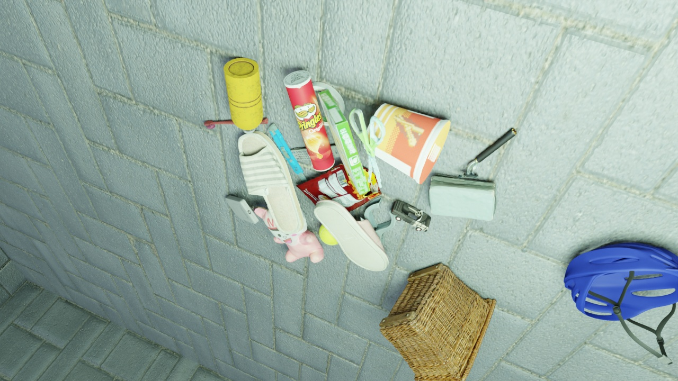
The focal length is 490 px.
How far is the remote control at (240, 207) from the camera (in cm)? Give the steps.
Edge pixels: (231, 194), (252, 223)
True size across the line of sight ~ 9.8 cm
Apparent size = sqrt((252 - 231)**2 + (223 - 194)**2) = 36 px
Distance = focal length * true size / apparent size = 490 * 9.8 / 36 = 133.4 cm
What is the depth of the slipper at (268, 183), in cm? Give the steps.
Edge pixels: (254, 131), (289, 235)
True size across the line of sight ~ 26.2 cm
Apparent size = sqrt((289 - 254)**2 + (235 - 131)**2) = 110 px
Distance = focal length * true size / apparent size = 490 * 26.2 / 110 = 116.7 cm
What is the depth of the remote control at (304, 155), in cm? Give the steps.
Edge pixels: (293, 155), (337, 150)
True size across the line of sight ~ 10.0 cm
Apparent size = sqrt((337 - 293)**2 + (155 - 150)**2) = 44 px
Distance = focal length * true size / apparent size = 490 * 10.0 / 44 = 111.4 cm
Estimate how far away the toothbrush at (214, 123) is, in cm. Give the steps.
Edge pixels: (204, 124), (268, 121)
True size across the line of sight ~ 15.0 cm
Apparent size = sqrt((268 - 204)**2 + (124 - 121)**2) = 64 px
Distance = focal length * true size / apparent size = 490 * 15.0 / 64 = 114.8 cm
